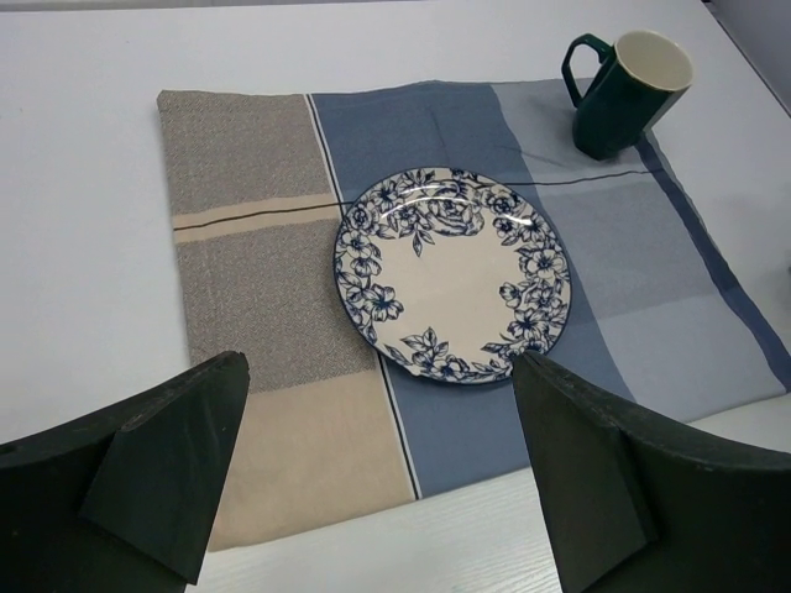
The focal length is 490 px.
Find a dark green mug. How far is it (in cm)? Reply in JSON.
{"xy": [644, 74], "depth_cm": 45.7}
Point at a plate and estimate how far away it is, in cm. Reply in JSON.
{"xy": [454, 281], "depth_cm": 43.8}
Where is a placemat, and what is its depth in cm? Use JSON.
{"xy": [347, 437], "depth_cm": 36.9}
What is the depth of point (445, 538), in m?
0.354
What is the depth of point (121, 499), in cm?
8.3
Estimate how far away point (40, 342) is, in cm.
36.1
